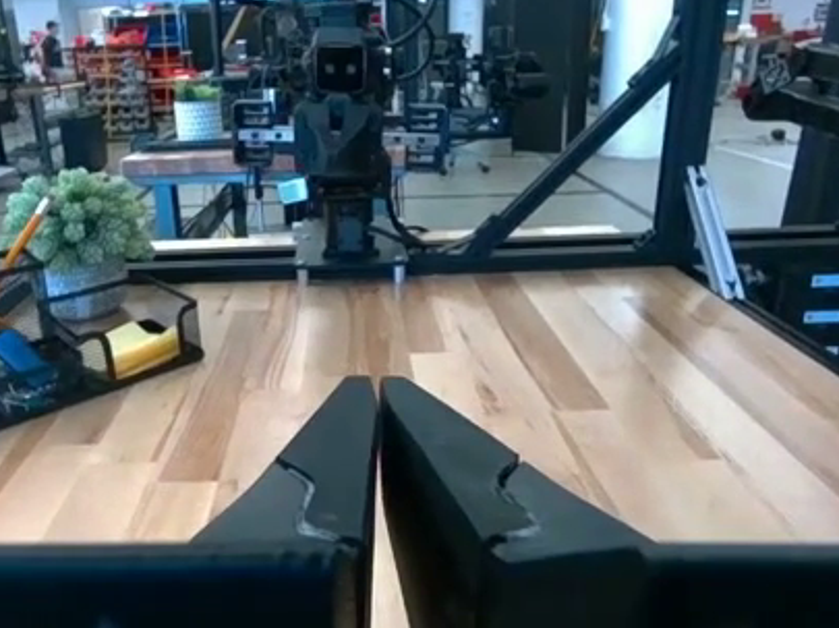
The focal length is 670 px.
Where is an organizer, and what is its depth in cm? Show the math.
Pixel: (102, 353)
Endpoints: (26, 254), (73, 403)
Span in the image = sqrt((73 - 26)**2 + (403 - 254)**2) = 156 px
Physical span ~ 13.0 cm
Depth = focal length * physical span / span in the image = 670 * 13.0 / 156 = 55.8 cm
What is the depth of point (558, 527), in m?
0.06
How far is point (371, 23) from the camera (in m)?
0.65
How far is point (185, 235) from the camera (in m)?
1.99
